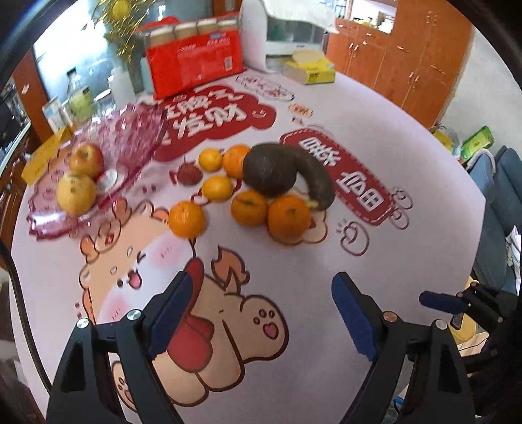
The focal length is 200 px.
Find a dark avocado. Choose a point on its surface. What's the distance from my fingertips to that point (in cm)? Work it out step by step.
Where the fingertips would meet: at (259, 273), depth ≈ 13.1 cm
Dark avocado: at (269, 168), depth ≈ 19.5 cm
Ahead = object depth - fingertip depth = 19.5 - 13.1 = 6.4 cm
Right of the fingertips ≈ 1.0 cm
Down from the fingertips ≈ -8.7 cm
Straight-line distance = √(ahead² + right² + down²) = √(6.4² + 1.0² + (-8.7)²) = 10.8 cm
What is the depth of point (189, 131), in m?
0.316
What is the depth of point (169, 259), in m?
0.198
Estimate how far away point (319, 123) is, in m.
0.344
